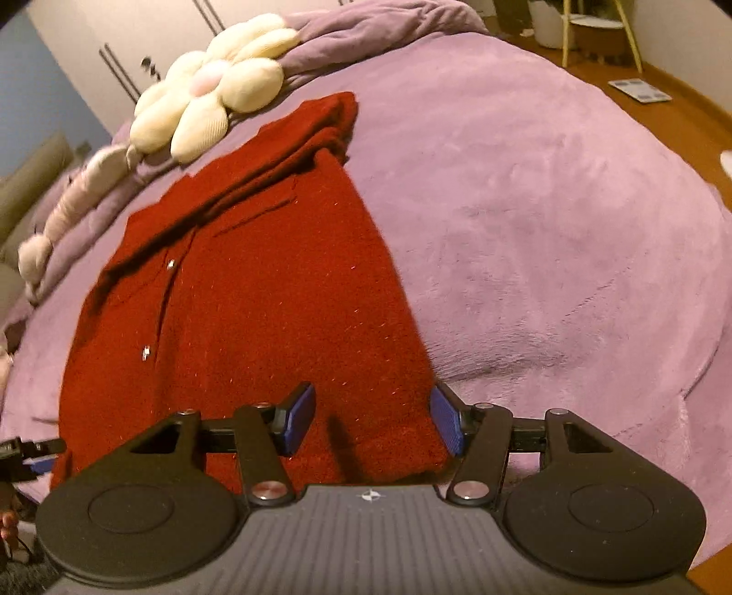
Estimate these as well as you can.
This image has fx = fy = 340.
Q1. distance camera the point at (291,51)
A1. Depth: 0.663 metres.

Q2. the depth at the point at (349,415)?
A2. 0.154 metres.

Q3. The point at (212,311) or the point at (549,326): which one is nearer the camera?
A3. The closer one is the point at (549,326).

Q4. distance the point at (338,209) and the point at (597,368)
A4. The distance is about 0.202 metres.

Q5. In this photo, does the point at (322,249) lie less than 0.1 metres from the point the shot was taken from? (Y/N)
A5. N

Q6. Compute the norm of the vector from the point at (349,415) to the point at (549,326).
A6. They're about 0.105 metres apart.

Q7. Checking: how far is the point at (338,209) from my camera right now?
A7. About 0.249 metres from the camera.

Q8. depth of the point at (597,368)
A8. Close to 0.133 metres.

